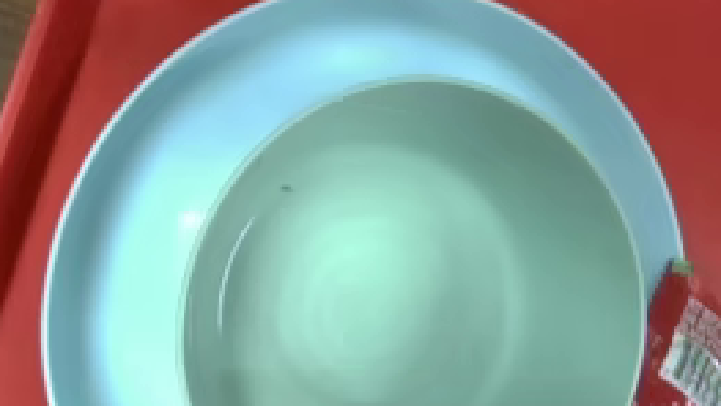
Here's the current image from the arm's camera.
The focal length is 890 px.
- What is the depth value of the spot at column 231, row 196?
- 232 millimetres
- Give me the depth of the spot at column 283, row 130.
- 223 millimetres
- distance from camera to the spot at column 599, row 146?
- 270 millimetres
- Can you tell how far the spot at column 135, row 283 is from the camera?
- 239 millimetres
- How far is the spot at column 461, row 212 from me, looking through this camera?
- 266 millimetres
